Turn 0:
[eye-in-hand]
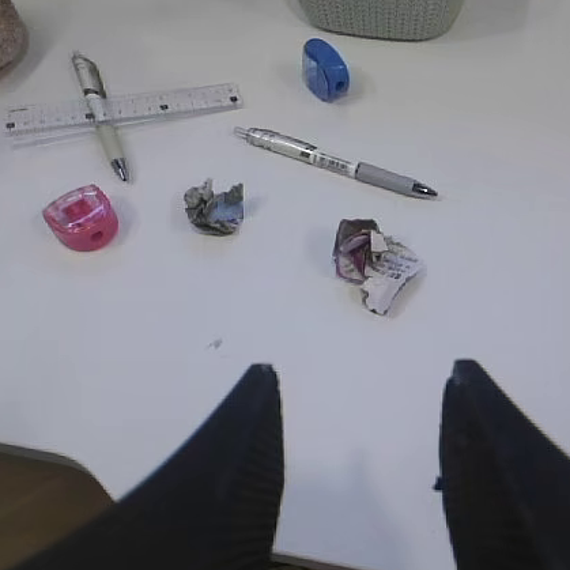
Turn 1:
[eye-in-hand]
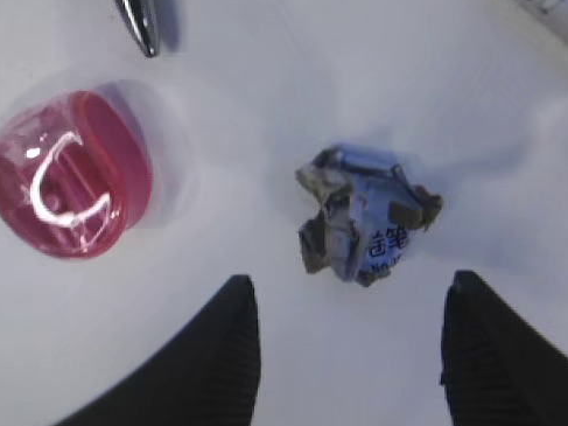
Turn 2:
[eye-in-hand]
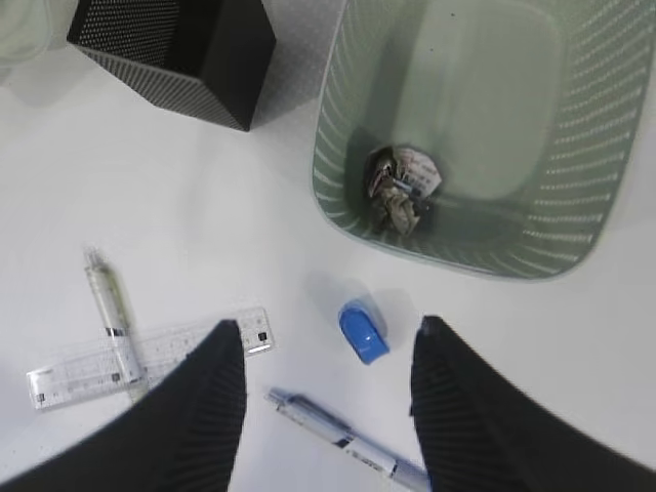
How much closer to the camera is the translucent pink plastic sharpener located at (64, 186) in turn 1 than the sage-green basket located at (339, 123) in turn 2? 0.16m
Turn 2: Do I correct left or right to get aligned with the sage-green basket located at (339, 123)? Right
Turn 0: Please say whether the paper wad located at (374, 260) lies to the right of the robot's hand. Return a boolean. True
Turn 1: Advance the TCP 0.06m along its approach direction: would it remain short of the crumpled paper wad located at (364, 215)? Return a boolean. False
